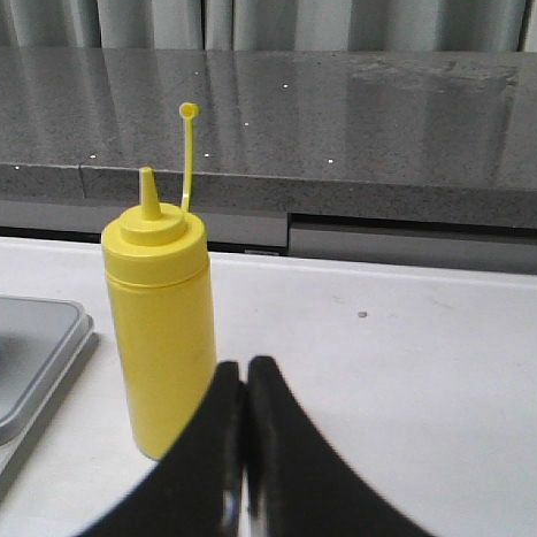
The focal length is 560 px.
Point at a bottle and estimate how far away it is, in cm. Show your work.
Pixel: (154, 244)
Edges: (113, 318), (211, 304)
Size in pixels = √((211 − 113)² + (318 − 304)²) = 99 px
Physical size ≈ 5.9 cm
Depth = focal length × physical size ÷ size in pixels = 560 × 5.9 ÷ 99 = 33.4 cm
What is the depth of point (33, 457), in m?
0.392
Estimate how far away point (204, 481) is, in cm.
7.2
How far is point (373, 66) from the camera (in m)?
0.966
